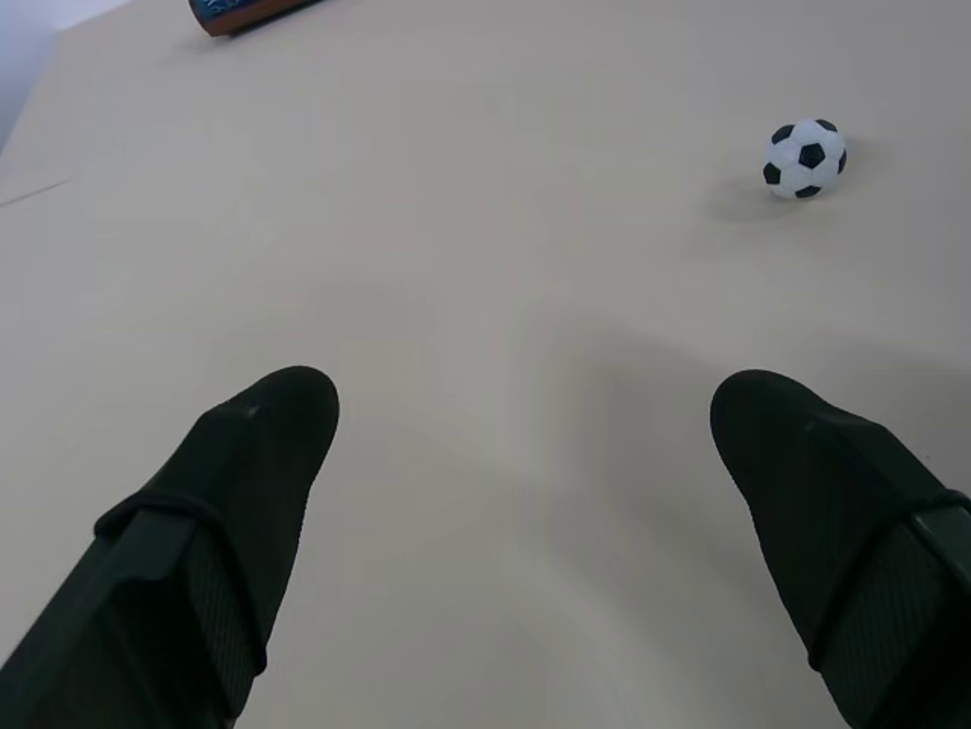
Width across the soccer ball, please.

23 millimetres.

